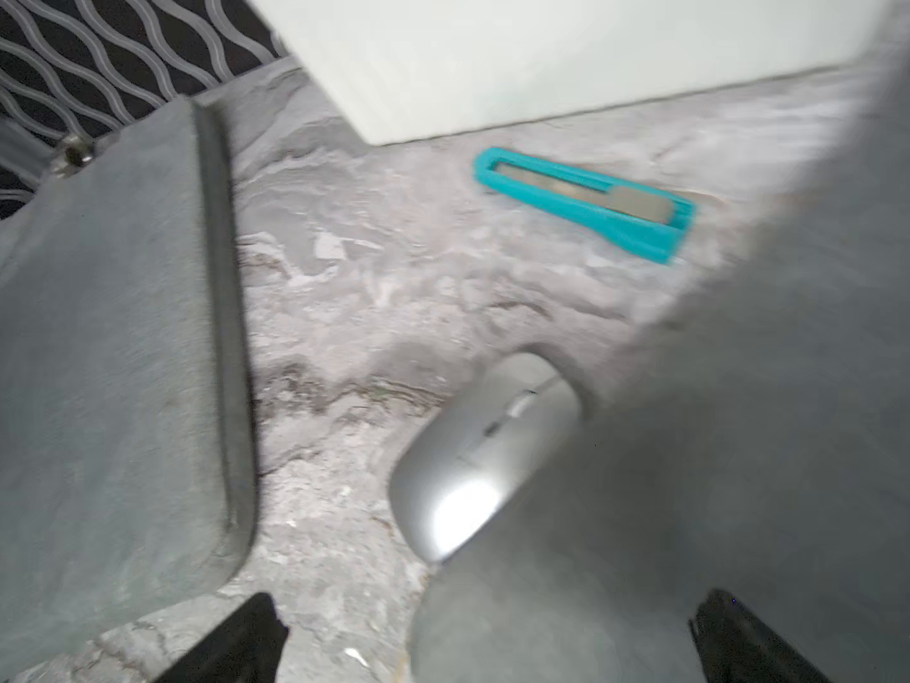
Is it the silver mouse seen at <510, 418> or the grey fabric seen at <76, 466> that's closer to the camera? silver mouse
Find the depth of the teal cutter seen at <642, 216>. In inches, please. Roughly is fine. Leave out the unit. 9
